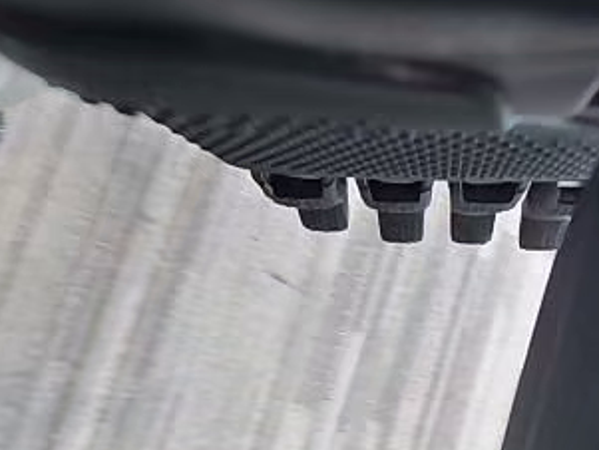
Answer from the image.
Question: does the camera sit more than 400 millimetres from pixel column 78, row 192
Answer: Yes.

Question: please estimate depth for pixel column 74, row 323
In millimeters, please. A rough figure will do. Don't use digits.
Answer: Five hundred eighty-seven millimetres.

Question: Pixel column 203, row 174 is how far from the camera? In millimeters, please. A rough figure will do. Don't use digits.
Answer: Six hundred thirty-eight millimetres.

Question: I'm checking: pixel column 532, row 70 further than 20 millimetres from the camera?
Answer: Yes.

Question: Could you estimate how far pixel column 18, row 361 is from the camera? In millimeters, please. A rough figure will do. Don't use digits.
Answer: Five hundred seventy millimetres.

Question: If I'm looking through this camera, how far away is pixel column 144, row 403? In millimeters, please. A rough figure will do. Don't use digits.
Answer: Six hundred four millimetres.

